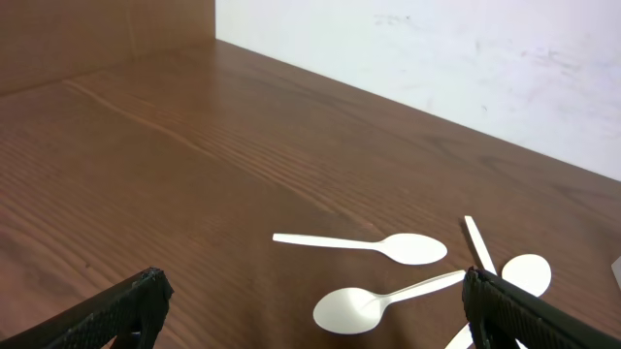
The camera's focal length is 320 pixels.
Query: Which side of the fingers is the spoon near (354, 309) on, and how far over?
1: 34 mm to the left
2: 34 mm to the right
Result: 2
Query: Is the gripper going to be short of the spoon near (354, 309) even after moving 250 mm in the direction it points?
1: No
2: Yes
Result: 1
